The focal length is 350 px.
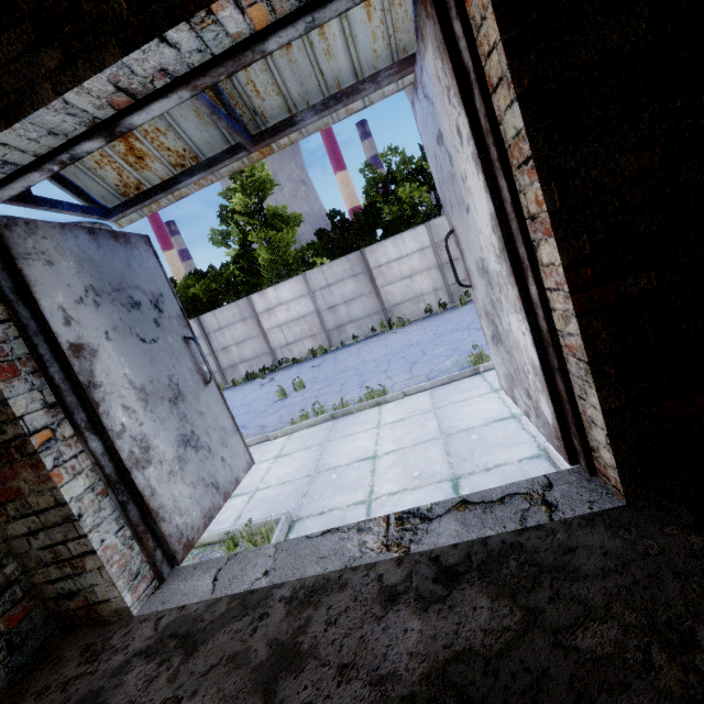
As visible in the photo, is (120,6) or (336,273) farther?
(336,273)

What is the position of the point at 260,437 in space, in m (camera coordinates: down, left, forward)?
(1.82, 1.96, 7.53)

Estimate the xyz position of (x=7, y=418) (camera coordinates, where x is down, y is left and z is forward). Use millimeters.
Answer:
(313, 1624, 1657)

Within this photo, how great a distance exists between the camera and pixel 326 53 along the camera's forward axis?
2.48 meters

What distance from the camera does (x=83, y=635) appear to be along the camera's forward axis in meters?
1.85

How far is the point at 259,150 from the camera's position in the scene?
2.94 meters

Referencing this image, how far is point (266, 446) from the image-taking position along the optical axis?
7254mm

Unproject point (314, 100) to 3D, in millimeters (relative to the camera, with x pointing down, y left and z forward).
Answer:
(-1969, 297, 2758)

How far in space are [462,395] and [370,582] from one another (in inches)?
192

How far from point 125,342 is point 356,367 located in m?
8.86

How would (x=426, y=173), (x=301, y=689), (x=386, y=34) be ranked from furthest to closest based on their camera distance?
1. (x=426, y=173)
2. (x=386, y=34)
3. (x=301, y=689)

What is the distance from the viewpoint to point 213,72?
1424mm

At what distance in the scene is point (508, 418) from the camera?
4723 millimetres

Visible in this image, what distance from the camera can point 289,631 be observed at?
140 cm

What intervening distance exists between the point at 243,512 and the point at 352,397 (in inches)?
149

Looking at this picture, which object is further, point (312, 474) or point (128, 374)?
point (312, 474)

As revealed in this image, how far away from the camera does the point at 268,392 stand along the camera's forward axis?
12555 millimetres

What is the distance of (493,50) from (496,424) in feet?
14.1

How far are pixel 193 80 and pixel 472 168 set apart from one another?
4.03 feet

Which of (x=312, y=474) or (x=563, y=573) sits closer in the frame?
(x=563, y=573)

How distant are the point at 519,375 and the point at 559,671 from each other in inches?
54.3

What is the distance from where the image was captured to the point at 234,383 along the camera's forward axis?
16.7m

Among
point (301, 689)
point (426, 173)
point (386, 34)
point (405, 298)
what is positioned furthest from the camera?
point (426, 173)
